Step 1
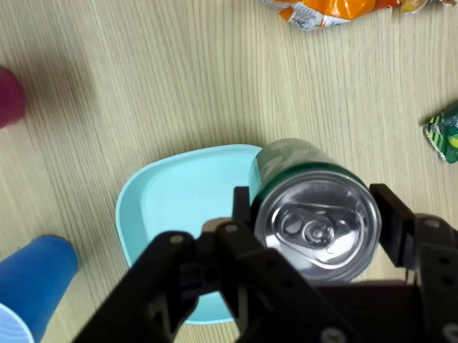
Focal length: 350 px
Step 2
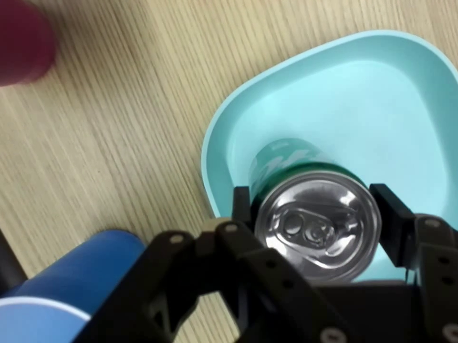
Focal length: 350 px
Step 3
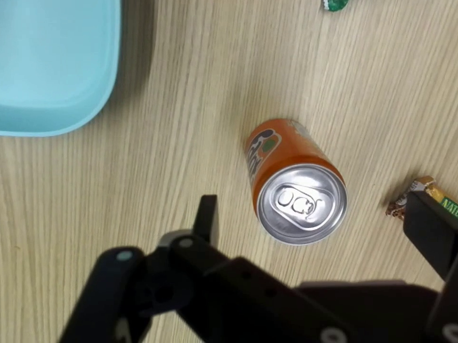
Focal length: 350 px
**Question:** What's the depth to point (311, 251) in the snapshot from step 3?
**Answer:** ~13.2 inches.

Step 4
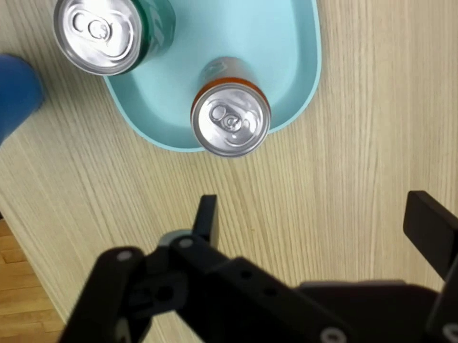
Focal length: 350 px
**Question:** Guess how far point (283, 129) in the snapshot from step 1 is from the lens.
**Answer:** ~13.3 inches.

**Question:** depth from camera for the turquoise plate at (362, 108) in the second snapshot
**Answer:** ~9.9 inches.

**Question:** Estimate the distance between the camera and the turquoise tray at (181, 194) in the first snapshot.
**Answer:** ~14.1 inches.

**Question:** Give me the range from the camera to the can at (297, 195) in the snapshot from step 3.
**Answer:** ~7.8 inches.

